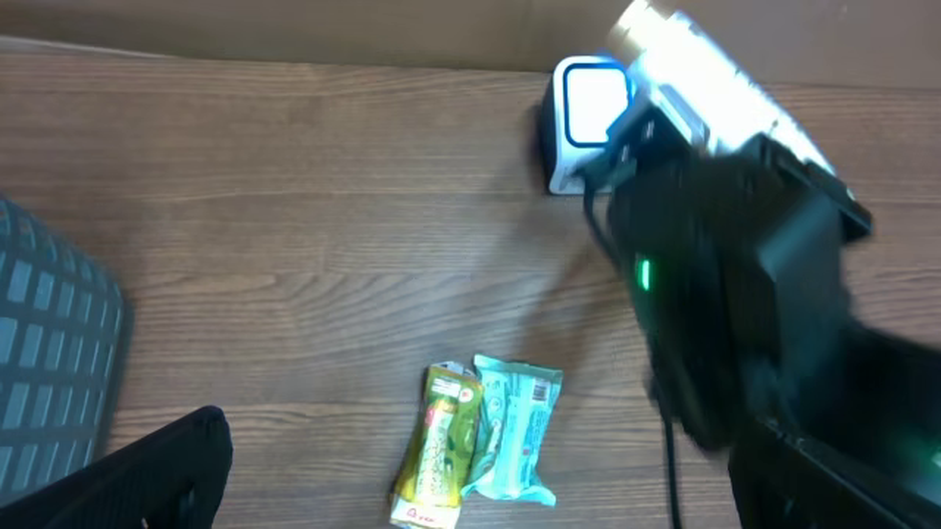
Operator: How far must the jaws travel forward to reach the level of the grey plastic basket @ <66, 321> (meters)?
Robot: 0.209 m
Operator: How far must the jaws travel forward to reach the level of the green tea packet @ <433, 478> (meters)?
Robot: 0.202 m
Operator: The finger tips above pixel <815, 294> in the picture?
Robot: no
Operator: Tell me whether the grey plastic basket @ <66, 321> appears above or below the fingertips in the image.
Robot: above
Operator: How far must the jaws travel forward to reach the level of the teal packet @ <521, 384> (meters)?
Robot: 0.282 m
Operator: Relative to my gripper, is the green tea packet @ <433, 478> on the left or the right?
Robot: left
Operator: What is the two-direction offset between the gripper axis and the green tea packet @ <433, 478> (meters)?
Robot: left by 0.033 m; down by 0.254 m
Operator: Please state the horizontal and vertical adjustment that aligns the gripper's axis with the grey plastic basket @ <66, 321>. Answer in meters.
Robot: left by 0.286 m; down by 0.109 m
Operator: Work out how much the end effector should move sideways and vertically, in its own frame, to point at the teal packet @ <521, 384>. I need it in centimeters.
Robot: right by 4.4 cm; down by 22.4 cm
